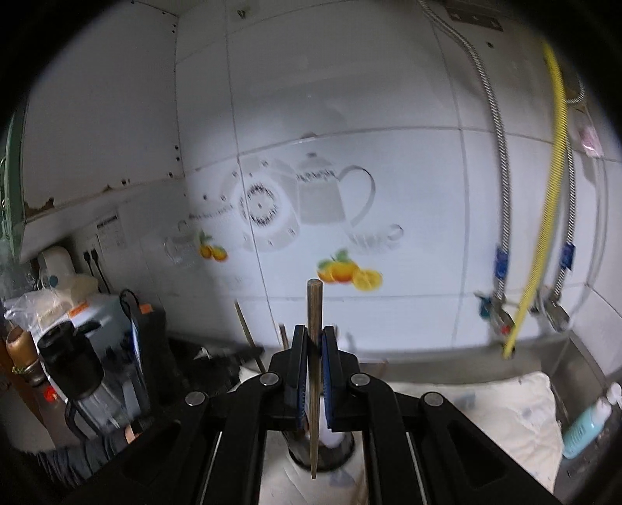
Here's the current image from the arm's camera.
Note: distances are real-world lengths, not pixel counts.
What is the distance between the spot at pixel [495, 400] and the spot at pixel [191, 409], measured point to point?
It's about 0.499 m.
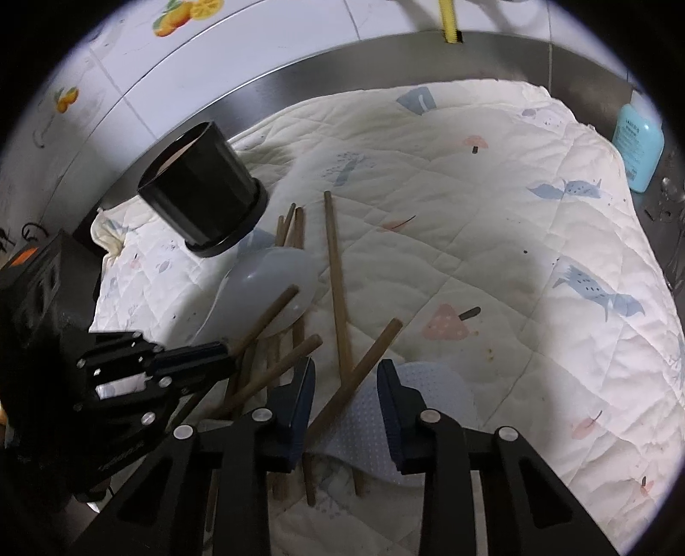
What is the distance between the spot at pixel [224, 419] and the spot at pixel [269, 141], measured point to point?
It's about 0.330 m.
